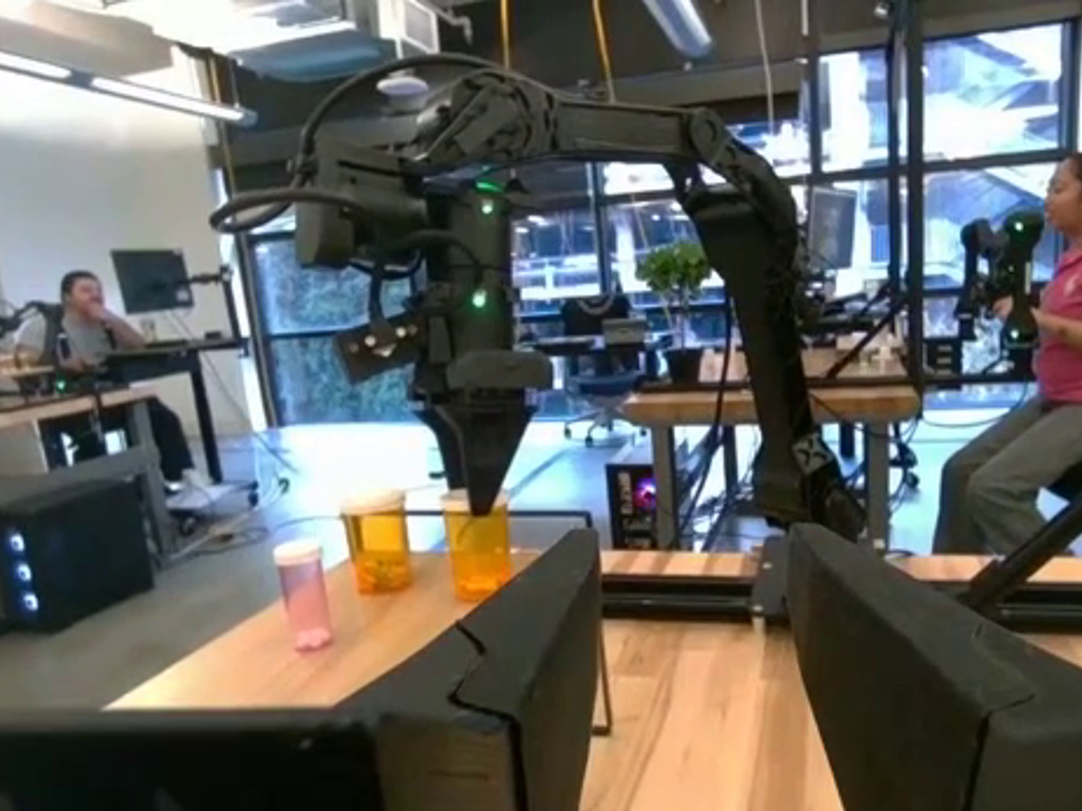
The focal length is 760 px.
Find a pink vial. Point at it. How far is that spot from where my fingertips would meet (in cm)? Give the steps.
Where the fingertips would meet: at (691, 562), depth ~ 11.0 cm
Pink vial: at (298, 554), depth ~ 43.8 cm
Ahead = object depth - fingertip depth = 43.8 - 11.0 = 32.8 cm
Right of the fingertips ~ -19.7 cm
Down from the fingertips ~ 5.3 cm
Total distance = sqrt(ahead**2 + right**2 + down**2) = sqrt(32.8**2 + (-19.7)**2 + 5.3**2) = 38.6 cm
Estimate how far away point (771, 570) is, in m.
0.79
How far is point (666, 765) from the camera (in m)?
0.55
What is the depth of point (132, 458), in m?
3.40
